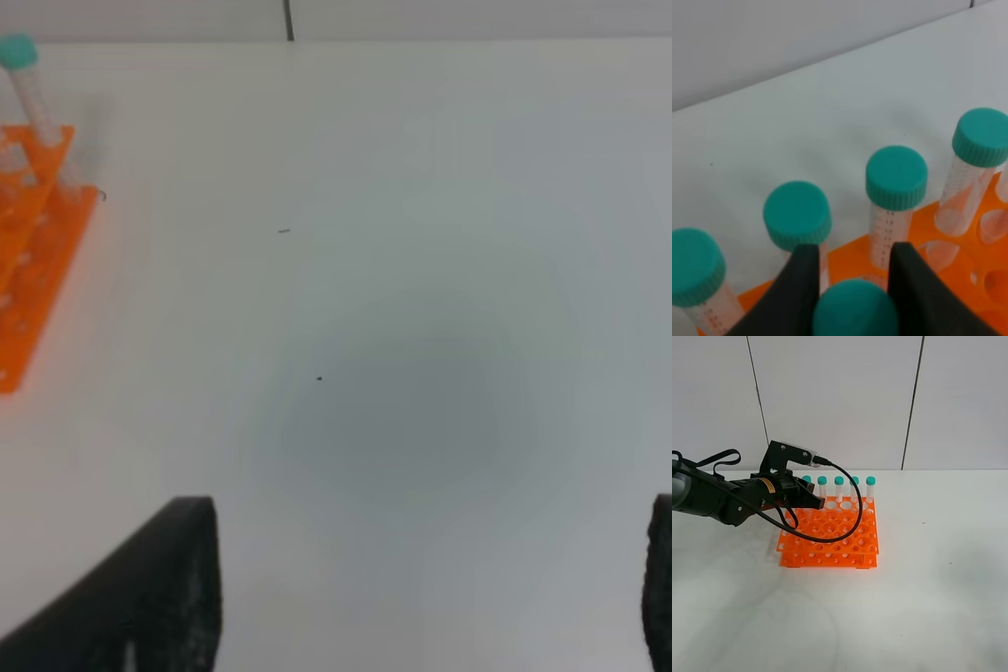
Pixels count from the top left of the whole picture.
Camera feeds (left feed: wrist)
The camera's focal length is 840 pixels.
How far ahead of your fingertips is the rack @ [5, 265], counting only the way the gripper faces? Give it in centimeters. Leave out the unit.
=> 32.9
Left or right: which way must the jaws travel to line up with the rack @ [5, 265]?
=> left
